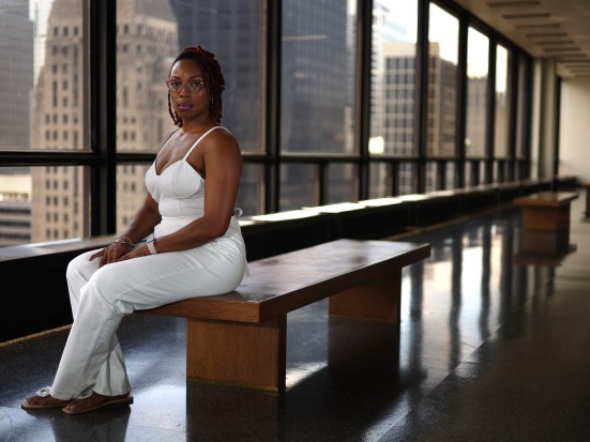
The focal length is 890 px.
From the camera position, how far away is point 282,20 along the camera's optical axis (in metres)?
8.63

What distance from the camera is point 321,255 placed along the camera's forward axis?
4.70 m

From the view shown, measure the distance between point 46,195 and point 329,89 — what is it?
502 centimetres

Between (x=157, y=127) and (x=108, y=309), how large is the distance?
3695 millimetres

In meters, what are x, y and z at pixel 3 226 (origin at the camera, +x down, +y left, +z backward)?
(0.03, 1.67, -5.14)

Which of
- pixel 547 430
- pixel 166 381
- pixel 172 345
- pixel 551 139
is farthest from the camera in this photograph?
pixel 551 139

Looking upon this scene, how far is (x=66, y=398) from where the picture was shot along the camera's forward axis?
319 cm

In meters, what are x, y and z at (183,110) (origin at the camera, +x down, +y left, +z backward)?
(-0.42, 0.42, -3.39)

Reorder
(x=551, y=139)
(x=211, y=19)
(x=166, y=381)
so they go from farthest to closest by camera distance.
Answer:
(x=551, y=139) → (x=211, y=19) → (x=166, y=381)

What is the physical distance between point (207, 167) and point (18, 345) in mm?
1640

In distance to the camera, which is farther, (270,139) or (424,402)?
(270,139)

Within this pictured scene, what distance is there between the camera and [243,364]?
3.60 meters

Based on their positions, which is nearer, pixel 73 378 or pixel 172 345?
pixel 73 378

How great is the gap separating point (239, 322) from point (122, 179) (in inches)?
112

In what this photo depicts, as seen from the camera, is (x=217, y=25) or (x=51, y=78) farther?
(x=217, y=25)

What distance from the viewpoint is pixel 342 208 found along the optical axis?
9279 mm

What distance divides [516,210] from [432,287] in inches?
377

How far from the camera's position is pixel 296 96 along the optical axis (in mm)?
9063

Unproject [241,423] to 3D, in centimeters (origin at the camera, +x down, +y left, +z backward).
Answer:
(71, 19, -313)

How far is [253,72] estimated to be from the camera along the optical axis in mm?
8244

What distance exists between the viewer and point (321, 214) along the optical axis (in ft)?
27.5

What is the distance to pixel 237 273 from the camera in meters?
3.39

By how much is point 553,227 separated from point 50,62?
7.55 meters
